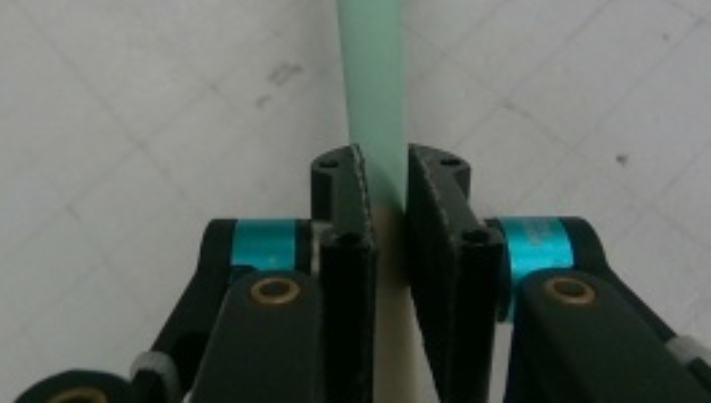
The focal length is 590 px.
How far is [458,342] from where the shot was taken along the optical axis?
78 mm

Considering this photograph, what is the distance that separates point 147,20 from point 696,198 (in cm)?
14.6

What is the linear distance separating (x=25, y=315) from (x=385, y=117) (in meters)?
0.096

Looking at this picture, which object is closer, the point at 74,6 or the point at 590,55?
the point at 590,55

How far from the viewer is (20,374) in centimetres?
12.9

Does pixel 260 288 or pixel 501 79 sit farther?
pixel 501 79

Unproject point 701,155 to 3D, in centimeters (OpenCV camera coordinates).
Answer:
(7.5, -1.0, 13.1)

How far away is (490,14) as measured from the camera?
15.1cm

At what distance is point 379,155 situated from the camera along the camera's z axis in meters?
0.103

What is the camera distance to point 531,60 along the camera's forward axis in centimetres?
14.4

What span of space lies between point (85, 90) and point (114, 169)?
28 millimetres

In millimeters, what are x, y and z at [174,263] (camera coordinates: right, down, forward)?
(-42, 14, 134)

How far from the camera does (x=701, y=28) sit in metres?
0.142

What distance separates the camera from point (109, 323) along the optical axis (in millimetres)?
131

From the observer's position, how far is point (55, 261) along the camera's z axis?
13.8cm

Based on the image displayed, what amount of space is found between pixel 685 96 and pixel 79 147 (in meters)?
0.148

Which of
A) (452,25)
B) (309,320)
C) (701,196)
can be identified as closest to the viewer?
(309,320)

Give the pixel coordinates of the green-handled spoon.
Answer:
(366, 14)
